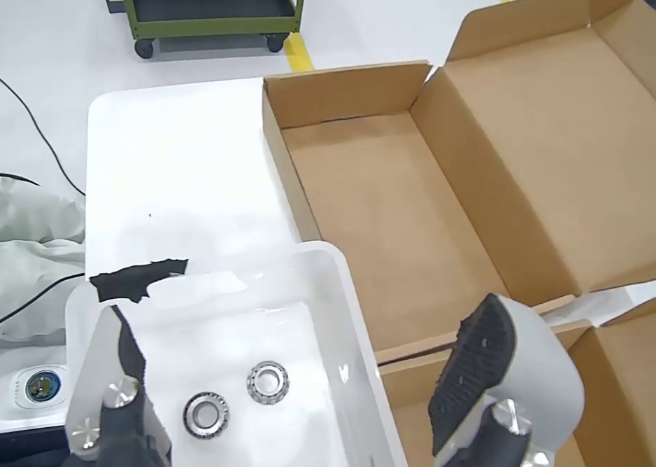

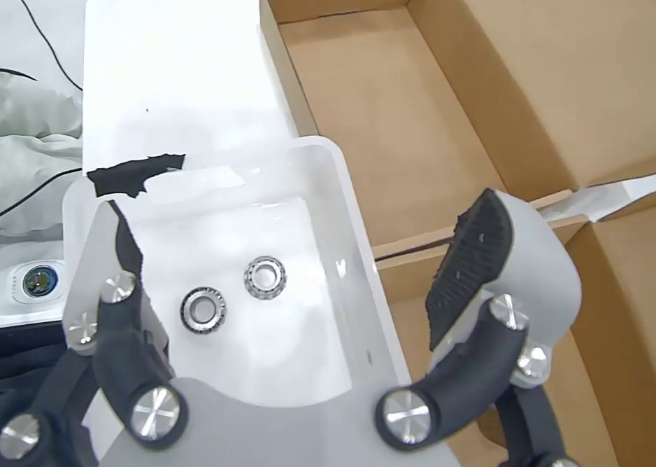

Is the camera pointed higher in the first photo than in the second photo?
yes
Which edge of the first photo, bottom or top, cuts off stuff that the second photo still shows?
bottom
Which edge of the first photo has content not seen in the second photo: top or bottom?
top
